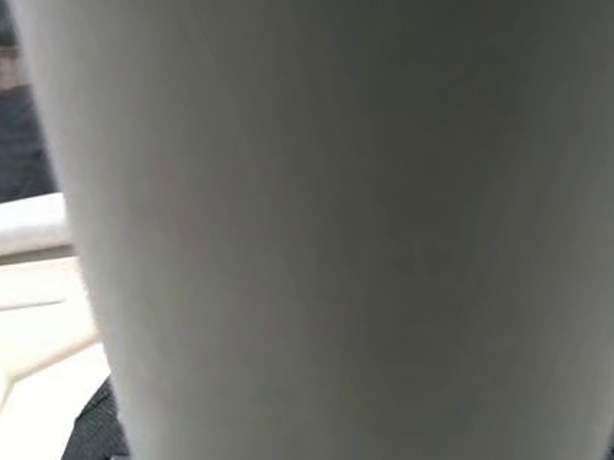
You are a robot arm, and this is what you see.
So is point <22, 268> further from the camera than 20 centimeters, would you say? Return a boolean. true
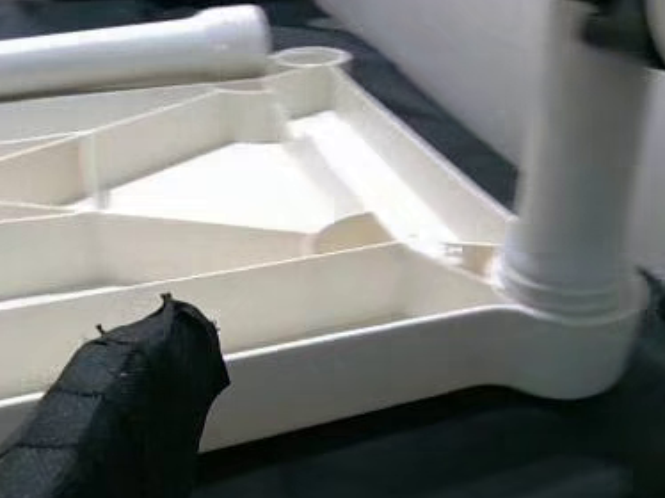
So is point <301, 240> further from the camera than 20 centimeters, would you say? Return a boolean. true
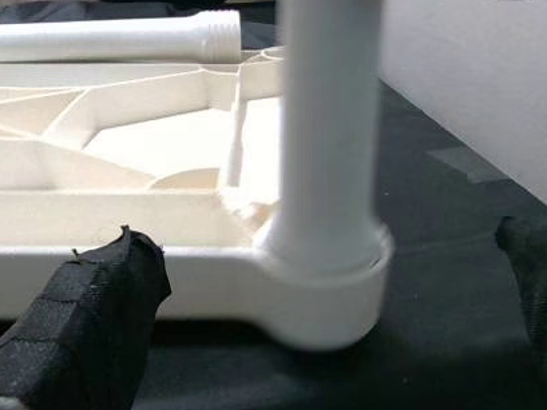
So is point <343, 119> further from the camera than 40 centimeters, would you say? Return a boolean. false
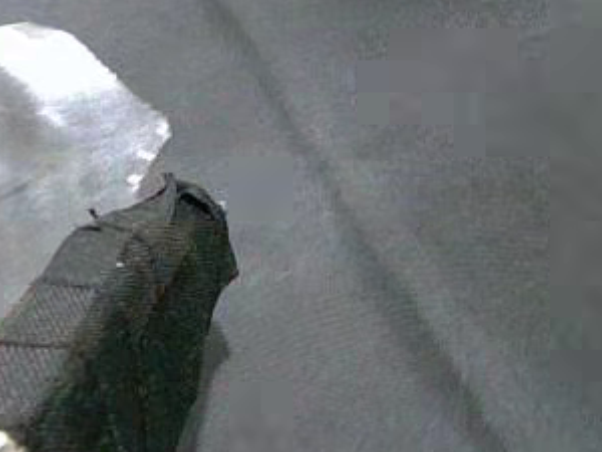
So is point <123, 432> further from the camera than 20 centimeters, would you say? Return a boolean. false
